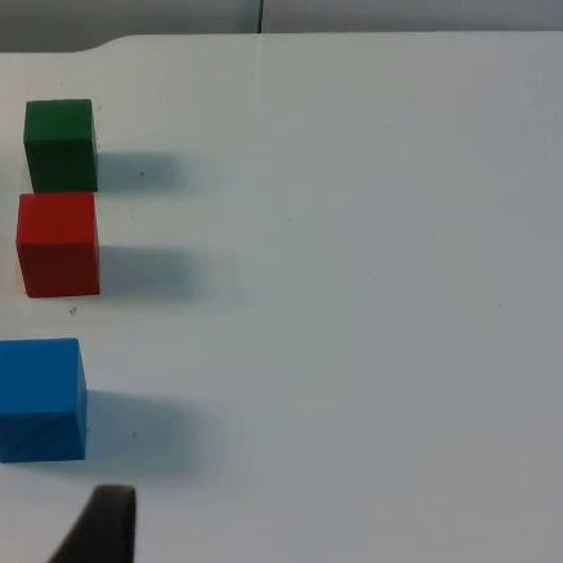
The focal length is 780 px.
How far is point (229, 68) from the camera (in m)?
0.731
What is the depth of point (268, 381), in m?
0.487
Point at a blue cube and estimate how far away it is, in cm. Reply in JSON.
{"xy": [36, 398], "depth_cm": 41.8}
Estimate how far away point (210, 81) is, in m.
0.717
